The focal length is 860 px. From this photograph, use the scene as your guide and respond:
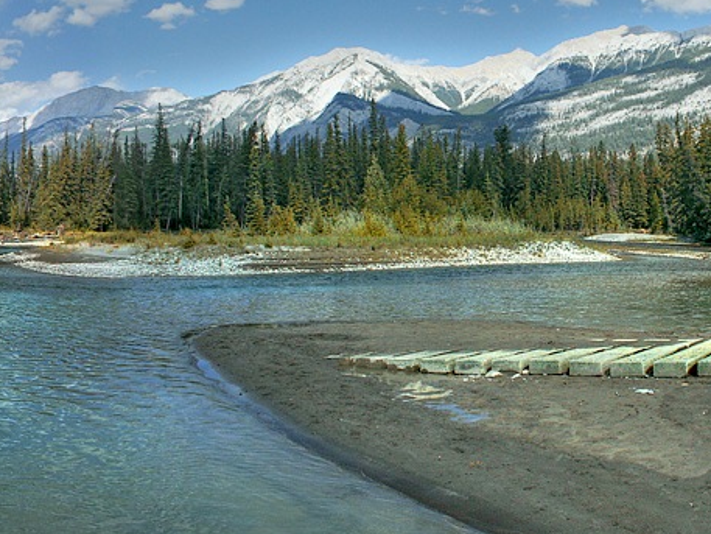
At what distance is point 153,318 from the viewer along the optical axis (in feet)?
72.4

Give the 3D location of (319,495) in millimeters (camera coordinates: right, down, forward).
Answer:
(-362, 2073, 8067)

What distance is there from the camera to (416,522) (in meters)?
7.48

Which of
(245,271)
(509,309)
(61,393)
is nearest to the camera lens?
(61,393)

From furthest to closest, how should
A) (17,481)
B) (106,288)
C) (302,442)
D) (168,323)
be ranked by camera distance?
(106,288) → (168,323) → (302,442) → (17,481)

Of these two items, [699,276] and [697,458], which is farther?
[699,276]

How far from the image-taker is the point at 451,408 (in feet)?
37.7

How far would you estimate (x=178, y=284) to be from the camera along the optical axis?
33.9m

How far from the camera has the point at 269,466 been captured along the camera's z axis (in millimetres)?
8967

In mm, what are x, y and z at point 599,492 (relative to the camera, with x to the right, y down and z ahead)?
(1974, 1919, 8206)

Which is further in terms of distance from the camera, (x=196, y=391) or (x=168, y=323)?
(x=168, y=323)

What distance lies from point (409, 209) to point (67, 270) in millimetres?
38615

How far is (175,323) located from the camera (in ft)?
69.5

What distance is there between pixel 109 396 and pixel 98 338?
6187 mm

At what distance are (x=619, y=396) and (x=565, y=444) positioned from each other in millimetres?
2167

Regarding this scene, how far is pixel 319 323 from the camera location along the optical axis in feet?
69.6

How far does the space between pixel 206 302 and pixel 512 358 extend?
1440 cm

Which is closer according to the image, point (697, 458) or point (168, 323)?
point (697, 458)

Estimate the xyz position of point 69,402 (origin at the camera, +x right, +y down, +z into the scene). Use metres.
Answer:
(-3.89, 1.88, 11.38)

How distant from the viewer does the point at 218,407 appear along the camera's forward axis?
461 inches

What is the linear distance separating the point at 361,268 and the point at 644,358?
32649 mm

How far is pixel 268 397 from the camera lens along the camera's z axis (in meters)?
12.5

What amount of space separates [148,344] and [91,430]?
7.41m
